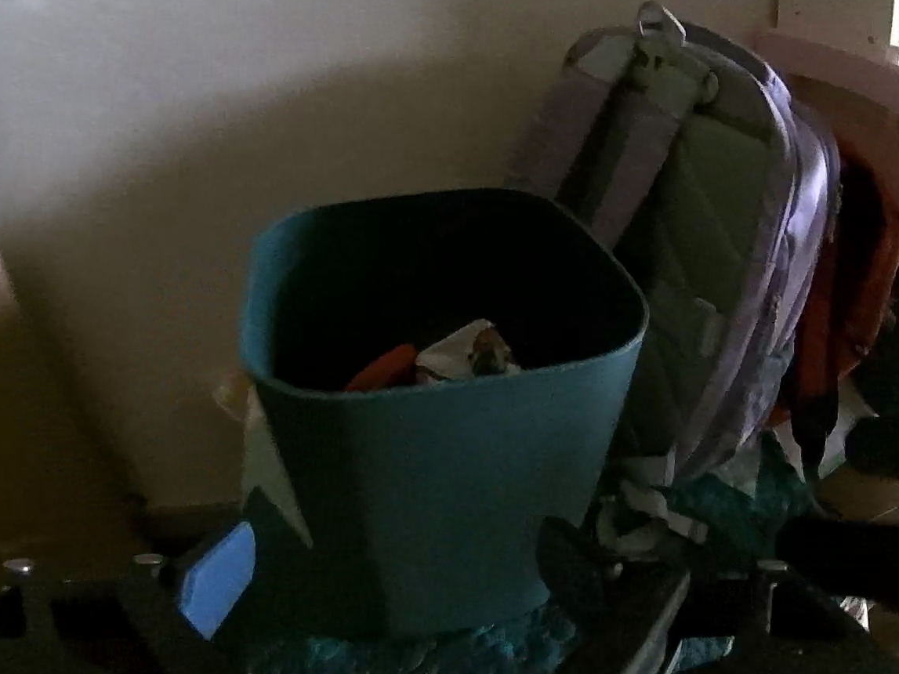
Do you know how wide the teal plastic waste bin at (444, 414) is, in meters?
0.189 meters.
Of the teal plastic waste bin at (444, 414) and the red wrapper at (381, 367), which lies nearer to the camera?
The teal plastic waste bin.
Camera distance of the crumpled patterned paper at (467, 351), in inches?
19.4 inches.
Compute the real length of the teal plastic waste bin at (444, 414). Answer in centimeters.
34.3 centimeters.
